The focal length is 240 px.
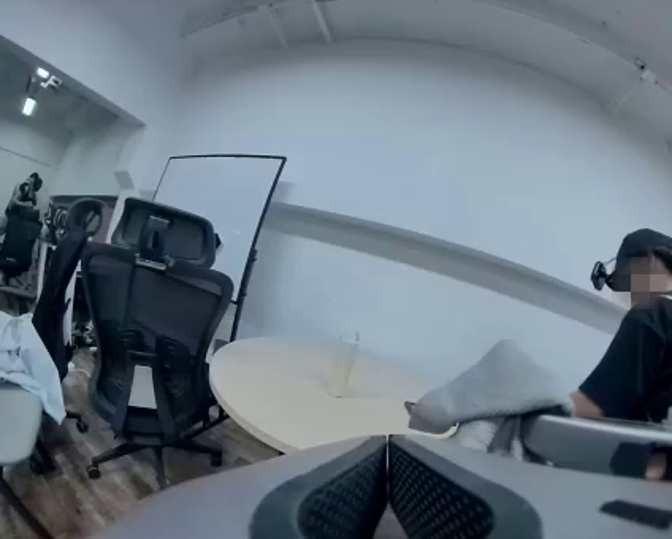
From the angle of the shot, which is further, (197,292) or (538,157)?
(538,157)

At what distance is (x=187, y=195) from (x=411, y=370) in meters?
1.941

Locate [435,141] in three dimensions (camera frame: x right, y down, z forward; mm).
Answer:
(553, -779, 1292)

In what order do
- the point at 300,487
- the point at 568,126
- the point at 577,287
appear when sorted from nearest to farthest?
the point at 300,487 < the point at 577,287 < the point at 568,126

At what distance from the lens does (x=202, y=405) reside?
873 mm

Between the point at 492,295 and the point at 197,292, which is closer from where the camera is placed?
the point at 197,292

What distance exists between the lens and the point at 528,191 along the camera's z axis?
106.3 cm

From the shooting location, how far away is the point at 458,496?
0.148ft

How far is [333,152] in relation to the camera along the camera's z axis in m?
1.502

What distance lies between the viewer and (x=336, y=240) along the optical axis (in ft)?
5.032

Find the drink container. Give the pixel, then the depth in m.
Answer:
(343, 365), 0.655 m

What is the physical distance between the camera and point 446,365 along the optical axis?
1156 millimetres

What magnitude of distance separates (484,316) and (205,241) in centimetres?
133.3

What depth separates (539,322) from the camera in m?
1.013

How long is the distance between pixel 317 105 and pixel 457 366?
1.984m

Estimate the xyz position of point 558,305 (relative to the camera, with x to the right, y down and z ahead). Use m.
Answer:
(1.252, 0.155, 0.991)

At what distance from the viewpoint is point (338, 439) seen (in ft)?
1.399

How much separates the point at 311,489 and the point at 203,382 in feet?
3.463
